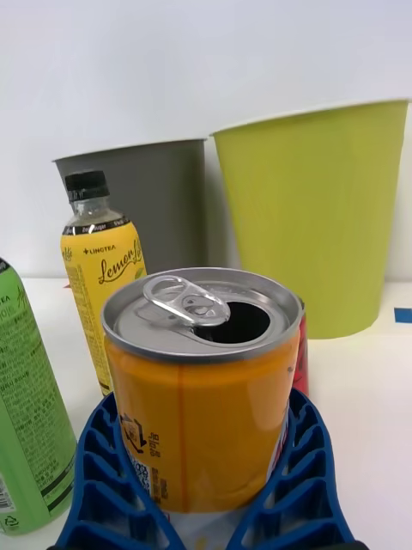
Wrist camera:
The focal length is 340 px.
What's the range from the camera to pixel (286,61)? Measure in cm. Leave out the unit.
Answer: 43.1
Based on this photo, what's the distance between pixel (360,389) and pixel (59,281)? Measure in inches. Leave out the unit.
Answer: 25.0
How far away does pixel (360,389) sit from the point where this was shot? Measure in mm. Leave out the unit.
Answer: 286
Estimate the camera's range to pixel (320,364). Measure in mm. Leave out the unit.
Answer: 328
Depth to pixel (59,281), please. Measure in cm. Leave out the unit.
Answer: 72.8
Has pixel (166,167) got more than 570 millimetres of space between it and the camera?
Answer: No.
